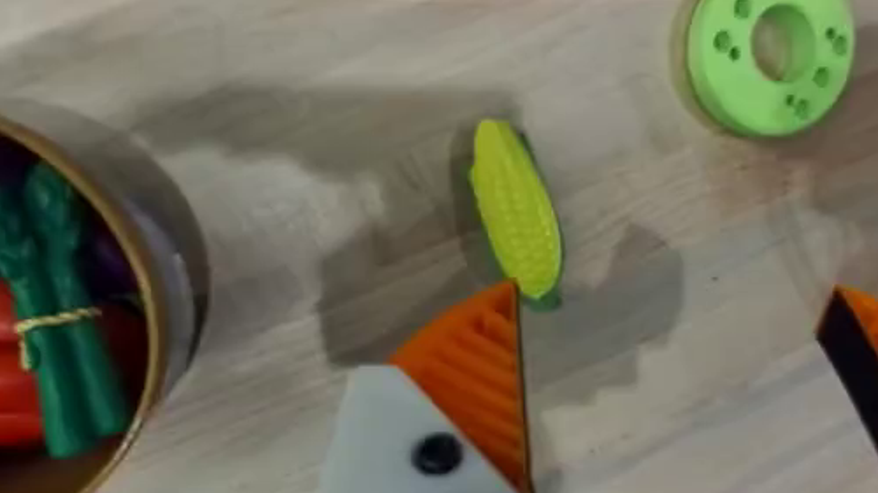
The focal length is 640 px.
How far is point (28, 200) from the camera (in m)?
0.219
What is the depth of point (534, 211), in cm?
28.7
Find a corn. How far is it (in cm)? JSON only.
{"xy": [515, 211], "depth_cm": 29.0}
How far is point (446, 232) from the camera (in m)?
0.324
